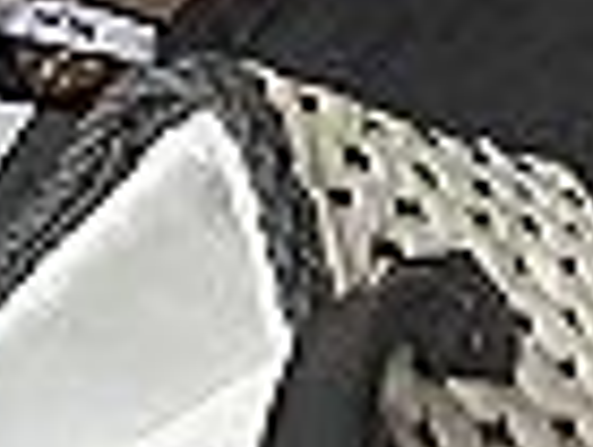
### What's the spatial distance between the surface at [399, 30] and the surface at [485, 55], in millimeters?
Approximately 151 mm.

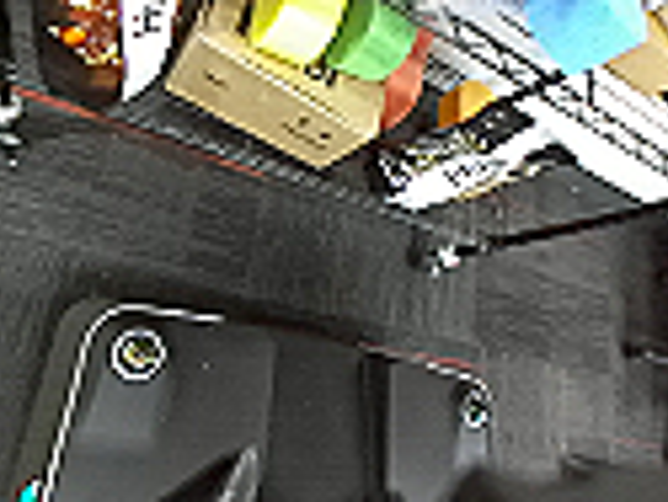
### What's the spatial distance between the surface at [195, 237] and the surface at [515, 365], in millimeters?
Approximately 912 mm.

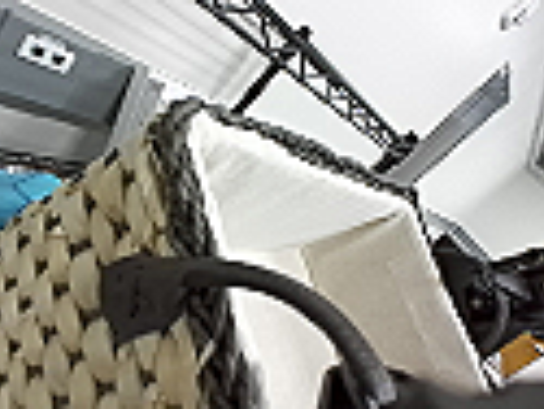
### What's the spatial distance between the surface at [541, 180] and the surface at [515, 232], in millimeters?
Approximately 527 mm.

